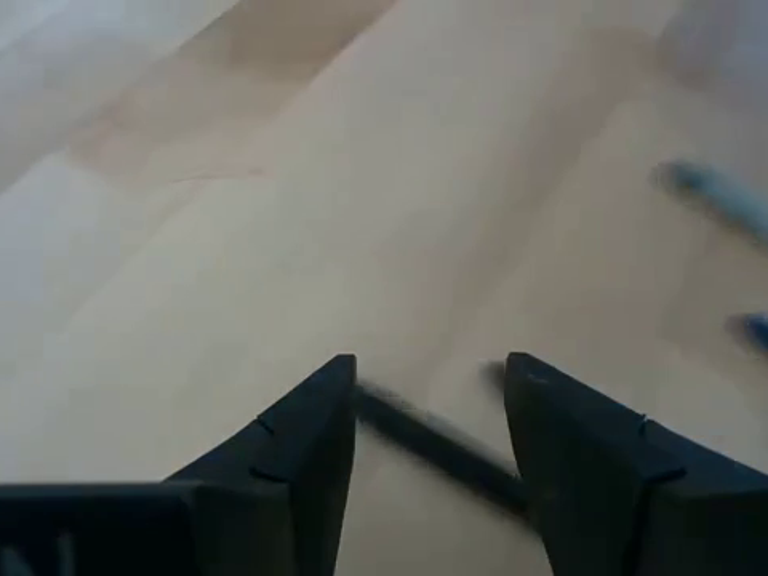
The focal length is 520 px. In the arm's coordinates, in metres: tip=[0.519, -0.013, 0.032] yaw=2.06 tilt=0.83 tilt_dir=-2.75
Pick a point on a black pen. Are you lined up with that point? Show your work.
Black pen: at (428, 452)
Where the gripper would land if lowered straight down: (407, 419)
Error right in the image ≈ 0.005 m
Error up in the image ≈ -0.008 m
Image right, in the arm's axes = (cos(yaw), sin(yaw)) = (cos(2.06), sin(2.06)) = (-0.470, 0.883)
Image up, in the arm's axes = (-sin(yaw), cos(yaw)) = (-0.883, -0.470)
Move = error right × image right + error up × image up = 0.005 × (-0.470, 0.883) + (-0.008) × (-0.883, -0.470) = (0.005, 0.008) m
Goal = tip + move = (0.519, -0.013) + (0.005, 0.008) = (0.524, -0.005) m
Length of the move = √(0.005² + 0.008²) = 0.009 m
Lined up (within 0.02 m)? 0.009 < 0.02, so yes
